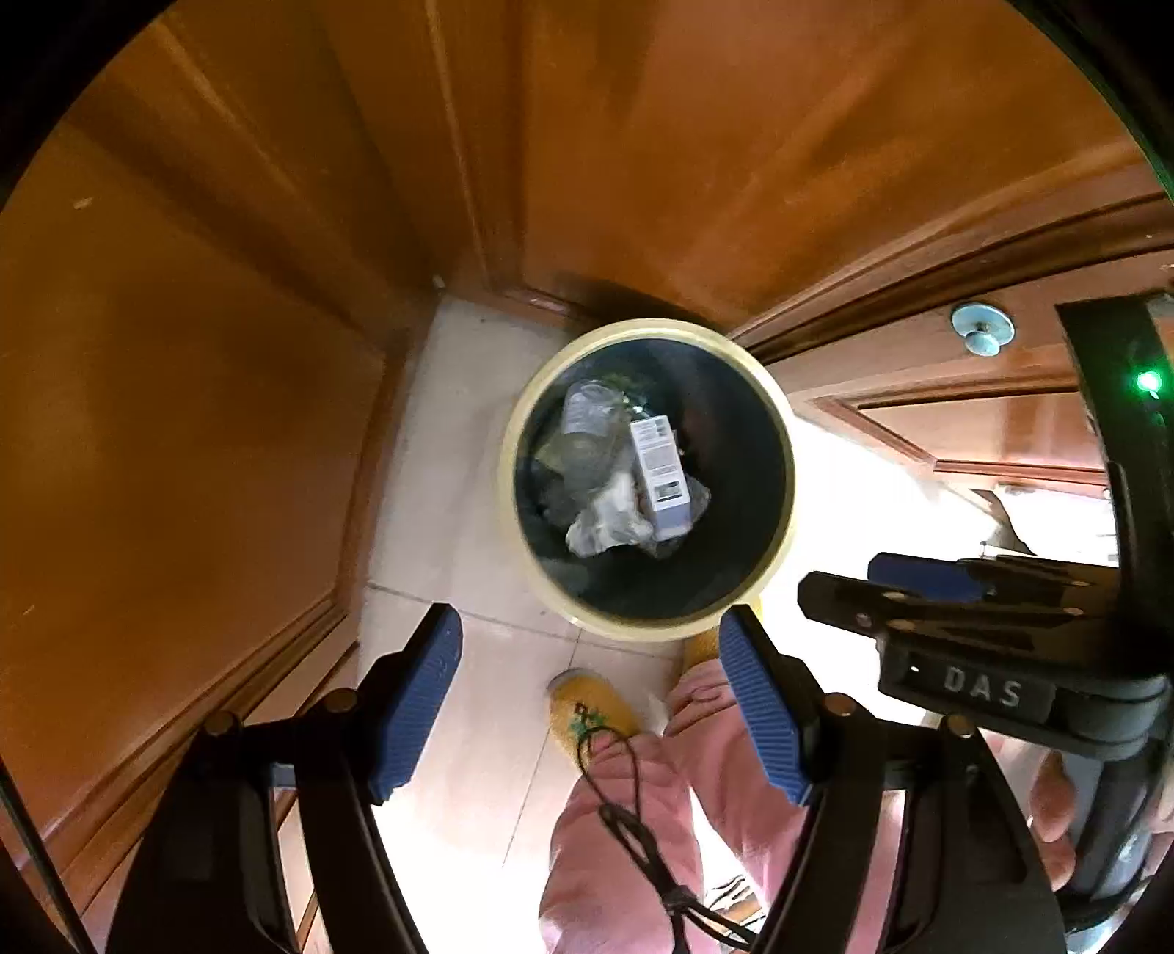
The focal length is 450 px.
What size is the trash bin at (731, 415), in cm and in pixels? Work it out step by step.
Real size ≈ 23.6 cm
Edges: (646, 319), (646, 641)
Size in the image = 641 − 319 = 322 px
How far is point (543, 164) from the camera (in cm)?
18.8
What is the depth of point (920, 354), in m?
0.212
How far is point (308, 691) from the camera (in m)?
0.316
